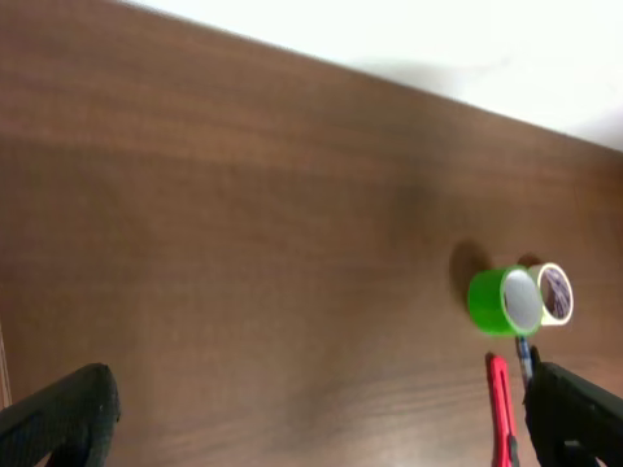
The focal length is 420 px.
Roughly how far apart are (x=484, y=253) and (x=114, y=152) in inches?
18.93

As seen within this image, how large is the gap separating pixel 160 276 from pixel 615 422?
1.133ft

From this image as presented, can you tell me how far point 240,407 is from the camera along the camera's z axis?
37.1cm

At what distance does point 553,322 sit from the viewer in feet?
1.988

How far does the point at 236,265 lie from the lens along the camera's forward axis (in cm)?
39.9

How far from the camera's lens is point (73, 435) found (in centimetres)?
8.1

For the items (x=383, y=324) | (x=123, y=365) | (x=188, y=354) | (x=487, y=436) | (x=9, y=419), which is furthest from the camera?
(x=487, y=436)

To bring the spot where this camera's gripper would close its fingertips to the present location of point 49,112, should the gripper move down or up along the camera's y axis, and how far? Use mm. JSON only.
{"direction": "up", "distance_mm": 133}

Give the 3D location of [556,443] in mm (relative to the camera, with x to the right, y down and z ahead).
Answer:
(49, 42, 82)

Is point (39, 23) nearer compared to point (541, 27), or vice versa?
point (39, 23)

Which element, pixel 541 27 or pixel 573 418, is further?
pixel 541 27

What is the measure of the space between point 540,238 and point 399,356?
0.364 meters

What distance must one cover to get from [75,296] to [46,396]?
0.933ft

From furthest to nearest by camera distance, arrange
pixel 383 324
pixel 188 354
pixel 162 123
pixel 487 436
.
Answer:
pixel 487 436 → pixel 383 324 → pixel 162 123 → pixel 188 354

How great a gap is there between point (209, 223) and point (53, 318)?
0.472 feet

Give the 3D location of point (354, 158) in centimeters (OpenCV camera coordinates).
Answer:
(5.3, -8.9, 50.5)

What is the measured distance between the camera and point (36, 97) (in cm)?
34.5

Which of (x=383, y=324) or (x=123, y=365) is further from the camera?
(x=383, y=324)

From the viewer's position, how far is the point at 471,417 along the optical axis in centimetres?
50.8

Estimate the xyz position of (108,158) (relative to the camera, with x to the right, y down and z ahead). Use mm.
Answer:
(-172, -63, 363)

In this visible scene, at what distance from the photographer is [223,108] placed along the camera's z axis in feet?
1.411

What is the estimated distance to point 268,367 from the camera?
39.2cm

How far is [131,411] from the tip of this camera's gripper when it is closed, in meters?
0.292

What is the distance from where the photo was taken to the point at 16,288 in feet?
1.015

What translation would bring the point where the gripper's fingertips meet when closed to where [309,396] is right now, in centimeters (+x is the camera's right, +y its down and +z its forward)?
(-0.4, 12.3, 31.1)

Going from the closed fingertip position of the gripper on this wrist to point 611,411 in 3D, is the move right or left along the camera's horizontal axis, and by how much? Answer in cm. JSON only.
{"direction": "right", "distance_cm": 4.7}

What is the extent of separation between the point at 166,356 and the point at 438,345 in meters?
0.316
